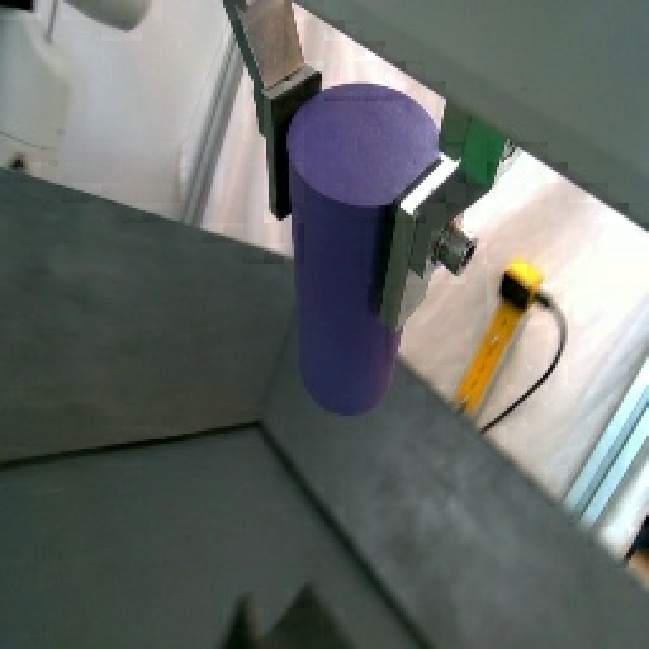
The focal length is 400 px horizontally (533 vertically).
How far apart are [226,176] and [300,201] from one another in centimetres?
91.6

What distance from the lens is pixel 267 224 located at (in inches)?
36.43

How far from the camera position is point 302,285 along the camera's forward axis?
14.7 centimetres

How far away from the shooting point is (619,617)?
413 mm

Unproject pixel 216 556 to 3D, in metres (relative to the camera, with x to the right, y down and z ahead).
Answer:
(-0.098, 0.168, 0.385)

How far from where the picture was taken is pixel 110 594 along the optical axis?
0.311 metres

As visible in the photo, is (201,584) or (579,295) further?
(579,295)

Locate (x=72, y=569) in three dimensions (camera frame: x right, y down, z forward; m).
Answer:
(-0.193, 0.143, 0.310)

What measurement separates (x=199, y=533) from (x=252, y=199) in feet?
2.207

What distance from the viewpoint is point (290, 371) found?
61.4 cm

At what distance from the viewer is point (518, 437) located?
0.589 metres

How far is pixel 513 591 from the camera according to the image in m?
0.434

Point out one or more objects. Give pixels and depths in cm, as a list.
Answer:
- purple cylinder (348, 249): 12.6 cm

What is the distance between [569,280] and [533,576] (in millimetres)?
307

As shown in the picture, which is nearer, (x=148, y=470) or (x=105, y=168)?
(x=148, y=470)

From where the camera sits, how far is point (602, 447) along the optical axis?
509 mm

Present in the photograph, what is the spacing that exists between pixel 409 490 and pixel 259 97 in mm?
451

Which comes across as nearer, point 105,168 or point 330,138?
point 330,138
